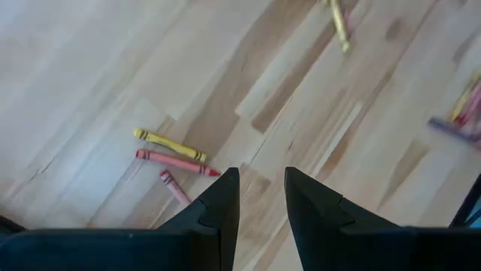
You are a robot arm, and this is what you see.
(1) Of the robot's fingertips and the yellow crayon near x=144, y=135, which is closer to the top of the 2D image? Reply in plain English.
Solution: The yellow crayon near x=144, y=135 is nearer the top of the 2D image than the robot's fingertips.
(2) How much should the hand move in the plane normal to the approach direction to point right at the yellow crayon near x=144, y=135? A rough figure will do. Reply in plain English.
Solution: The in-plane displacement from the gripper axis to the yellow crayon near x=144, y=135 amounts to 0.11 metres to the left and 0.03 metres down.
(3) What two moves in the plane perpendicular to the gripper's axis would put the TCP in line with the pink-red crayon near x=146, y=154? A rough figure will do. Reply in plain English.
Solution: The sideways and vertical offset from the gripper's axis to the pink-red crayon near x=146, y=154 is 0.11 metres to the left and 0.05 metres down.
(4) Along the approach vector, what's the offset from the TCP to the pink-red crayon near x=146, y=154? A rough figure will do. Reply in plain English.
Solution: 0.14 metres.
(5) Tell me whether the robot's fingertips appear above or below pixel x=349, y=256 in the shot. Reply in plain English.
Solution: The robot's fingertips appear above pixel x=349, y=256 in the shot.
